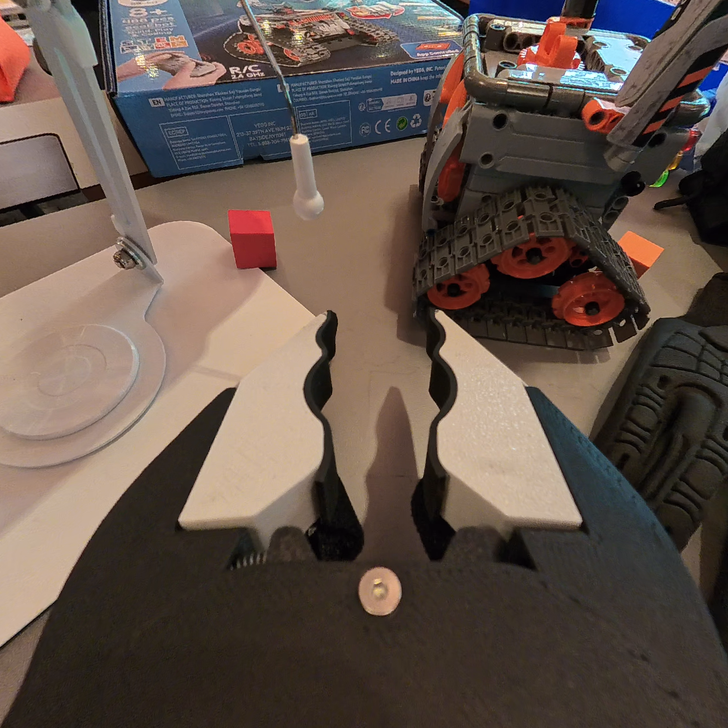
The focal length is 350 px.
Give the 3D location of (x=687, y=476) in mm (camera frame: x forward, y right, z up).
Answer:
(140, 136, -47)

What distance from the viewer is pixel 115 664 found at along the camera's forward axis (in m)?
0.046

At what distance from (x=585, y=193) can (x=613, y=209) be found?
20 millimetres

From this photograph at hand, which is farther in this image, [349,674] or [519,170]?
[519,170]

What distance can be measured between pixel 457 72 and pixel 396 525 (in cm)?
22.2

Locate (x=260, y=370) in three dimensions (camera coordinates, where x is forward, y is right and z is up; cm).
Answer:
(10.1, -2.9, -0.2)

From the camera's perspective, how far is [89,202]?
0.277 metres

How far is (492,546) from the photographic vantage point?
6.4 centimetres

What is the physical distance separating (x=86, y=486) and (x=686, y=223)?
434mm

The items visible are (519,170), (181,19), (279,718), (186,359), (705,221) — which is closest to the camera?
(279,718)

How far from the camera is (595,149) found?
0.448ft

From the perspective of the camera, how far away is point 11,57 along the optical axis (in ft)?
3.531

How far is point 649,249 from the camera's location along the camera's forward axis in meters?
0.212

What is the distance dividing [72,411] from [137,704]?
0.549ft

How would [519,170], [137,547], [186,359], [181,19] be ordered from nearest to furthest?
[137,547] < [519,170] < [186,359] < [181,19]

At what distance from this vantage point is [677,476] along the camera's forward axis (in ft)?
0.464

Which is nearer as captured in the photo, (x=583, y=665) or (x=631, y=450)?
(x=583, y=665)

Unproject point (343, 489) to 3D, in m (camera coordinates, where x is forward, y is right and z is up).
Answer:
(0.163, -0.009, -0.057)

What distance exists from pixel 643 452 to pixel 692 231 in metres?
0.230

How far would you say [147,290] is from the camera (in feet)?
0.692

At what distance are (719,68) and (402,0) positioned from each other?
298mm

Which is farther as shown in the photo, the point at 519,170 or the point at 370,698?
the point at 519,170

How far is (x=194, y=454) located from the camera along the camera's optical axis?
0.253 feet
